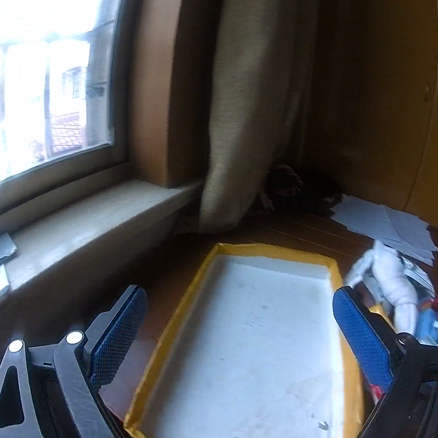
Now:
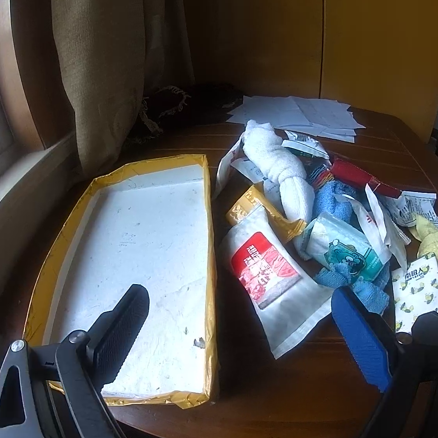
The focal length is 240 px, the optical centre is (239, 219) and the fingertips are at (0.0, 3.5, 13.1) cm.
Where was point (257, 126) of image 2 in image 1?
[387, 249]
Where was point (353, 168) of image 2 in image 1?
out of view
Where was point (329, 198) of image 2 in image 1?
[427, 323]
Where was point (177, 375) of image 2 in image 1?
out of view
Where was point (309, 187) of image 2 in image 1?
[417, 313]
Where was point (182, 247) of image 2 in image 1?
[309, 342]
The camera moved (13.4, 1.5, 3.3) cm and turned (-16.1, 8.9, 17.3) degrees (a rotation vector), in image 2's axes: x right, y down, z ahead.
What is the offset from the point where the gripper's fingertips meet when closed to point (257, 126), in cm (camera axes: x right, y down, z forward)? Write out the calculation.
Same point in image 1: (387, 249)
Lens distortion: too large to triangulate
Depth ≈ 29.7 cm
Right of the camera ≈ 2.4 cm
Down from the camera ≈ -12.2 cm
Offset = (right, down, depth) − fingertips = (2.4, -12.2, 29.7) − (0.0, 3.5, 13.1) = (2.4, -15.7, 16.6) cm
Would the fingertips close on that exact spot? no
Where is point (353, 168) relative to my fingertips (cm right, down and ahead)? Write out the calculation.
Same point in image 1: out of view, so can't triangulate
Depth ≈ 23.6 cm
Right of the camera ≈ 12.4 cm
Down from the camera ≈ -5.5 cm
Offset = (right, down, depth) − fingertips = (12.4, -5.5, 23.6) − (0.0, 3.5, 13.1) = (12.4, -9.0, 10.5) cm
Would the fingertips close on that exact spot? no
